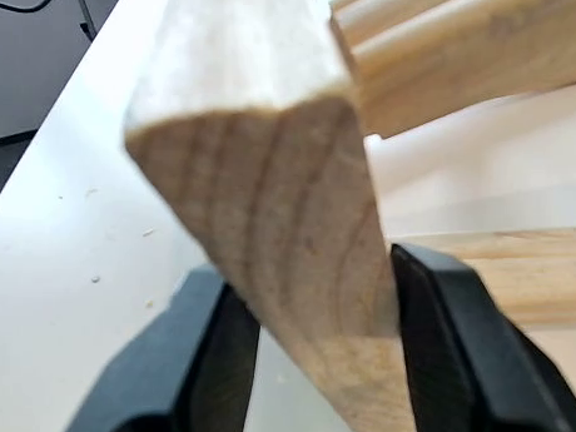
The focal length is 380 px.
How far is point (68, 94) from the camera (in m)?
0.386
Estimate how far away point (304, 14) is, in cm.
6.1
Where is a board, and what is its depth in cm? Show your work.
Position in the image: (263, 175)
Edges: (171, 210), (368, 168)
Size in the image = √((368 - 171)² + (210 - 168)²) = 201 px
Real size ≈ 3.0 cm
Depth = focal length · real size / size in the image = 380 · 3.0 / 201 = 5.7 cm
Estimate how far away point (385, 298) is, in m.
0.078
